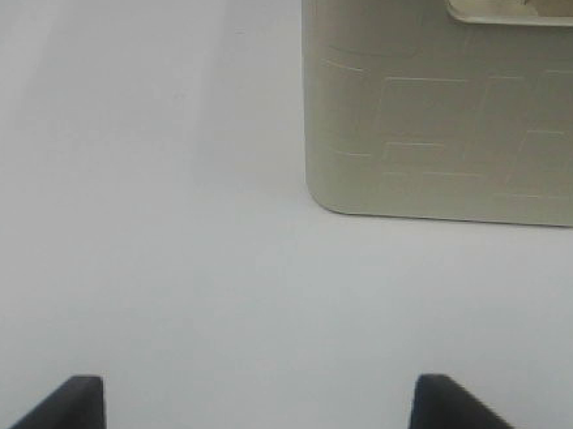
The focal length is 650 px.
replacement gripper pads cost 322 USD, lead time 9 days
> Would the beige bin located at (450,121) remain out ahead of the end effector after it moves 7.2 inches forward?
yes
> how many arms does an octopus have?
Eight
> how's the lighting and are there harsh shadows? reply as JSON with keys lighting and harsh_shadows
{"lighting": "soft and even", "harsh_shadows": false}
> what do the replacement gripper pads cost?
322 USD
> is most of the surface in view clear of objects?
Yes, mostly empty.
> Which way is the beige bin located at (450,121) from the gripper, left or right?
right
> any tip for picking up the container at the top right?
Grip it by the rim and keep it level.
